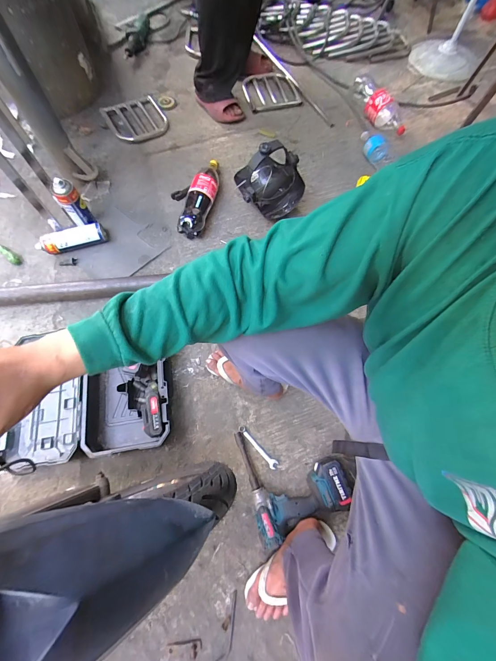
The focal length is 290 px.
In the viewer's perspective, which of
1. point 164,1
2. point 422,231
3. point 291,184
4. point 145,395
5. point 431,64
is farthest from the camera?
point 164,1

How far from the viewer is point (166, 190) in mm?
1129

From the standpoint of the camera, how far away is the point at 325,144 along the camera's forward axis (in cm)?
121.8

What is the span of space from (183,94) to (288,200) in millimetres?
818

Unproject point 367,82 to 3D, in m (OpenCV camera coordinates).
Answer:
(0.505, -1.053, 1.214)

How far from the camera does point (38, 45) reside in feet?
3.397

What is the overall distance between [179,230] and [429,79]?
1425 mm

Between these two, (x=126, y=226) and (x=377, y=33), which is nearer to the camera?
(x=126, y=226)

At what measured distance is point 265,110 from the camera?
127.9 cm

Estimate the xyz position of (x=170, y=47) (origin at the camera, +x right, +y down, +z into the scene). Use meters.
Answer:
(-0.405, -1.487, 1.503)

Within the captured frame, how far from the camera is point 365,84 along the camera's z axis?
120.5 centimetres

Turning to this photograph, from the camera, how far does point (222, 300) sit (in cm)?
33.9

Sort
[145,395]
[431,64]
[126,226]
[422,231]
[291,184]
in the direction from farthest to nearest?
[431,64] → [126,226] → [291,184] → [145,395] → [422,231]

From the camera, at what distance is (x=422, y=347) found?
26.0 centimetres

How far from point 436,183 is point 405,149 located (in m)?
1.325

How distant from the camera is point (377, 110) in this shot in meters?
1.225

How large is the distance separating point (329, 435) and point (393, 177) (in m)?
0.737

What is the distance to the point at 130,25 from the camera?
1.506 m

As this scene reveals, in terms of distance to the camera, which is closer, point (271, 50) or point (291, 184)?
point (291, 184)

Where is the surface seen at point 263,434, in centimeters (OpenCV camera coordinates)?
(4.6, 30.3, 83.2)

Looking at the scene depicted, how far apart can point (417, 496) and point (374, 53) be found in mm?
1916

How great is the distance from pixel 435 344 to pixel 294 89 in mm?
1615

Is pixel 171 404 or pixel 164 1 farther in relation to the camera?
pixel 164 1
